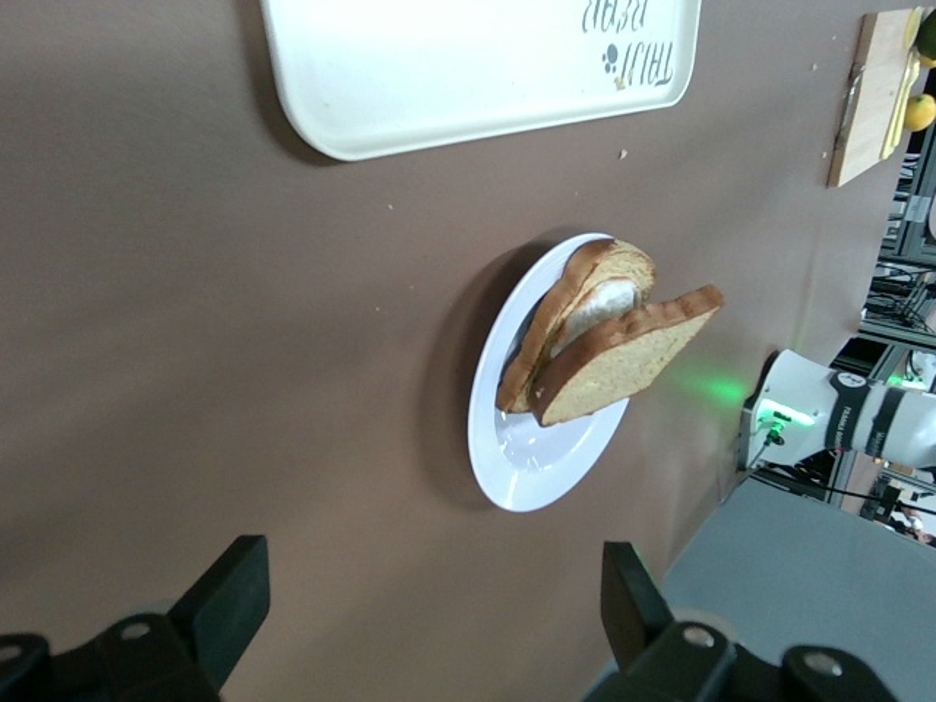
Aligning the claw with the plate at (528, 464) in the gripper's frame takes 5.4 cm right and 4.6 cm down.
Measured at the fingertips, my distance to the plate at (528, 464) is 28.6 cm.
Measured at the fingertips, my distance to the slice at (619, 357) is 25.1 cm.
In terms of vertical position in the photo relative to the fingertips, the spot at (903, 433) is further up.
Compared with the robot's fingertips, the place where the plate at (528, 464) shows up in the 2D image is higher.
